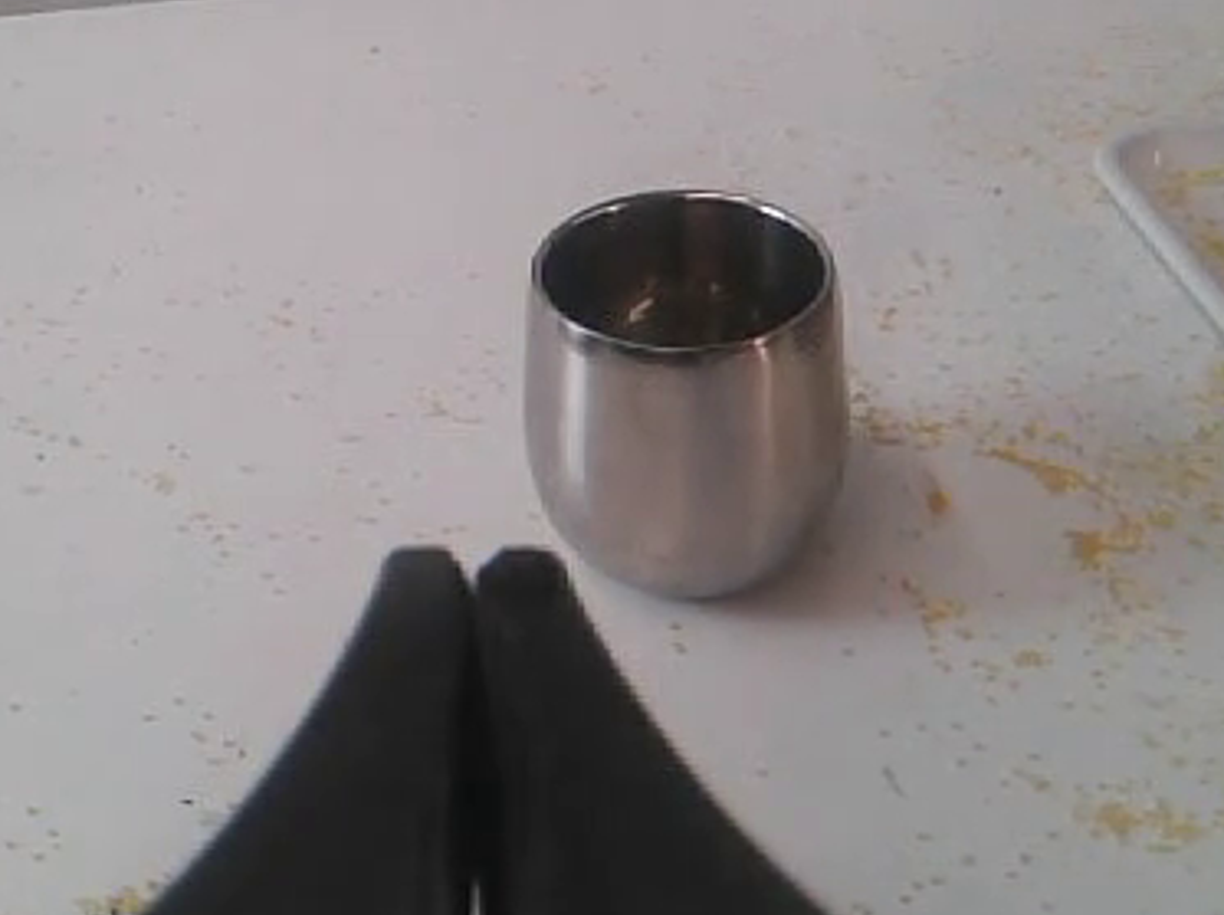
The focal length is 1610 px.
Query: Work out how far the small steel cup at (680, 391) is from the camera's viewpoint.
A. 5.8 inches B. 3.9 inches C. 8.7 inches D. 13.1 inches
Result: D.
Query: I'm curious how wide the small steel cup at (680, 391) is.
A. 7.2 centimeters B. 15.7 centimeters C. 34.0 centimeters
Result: A.
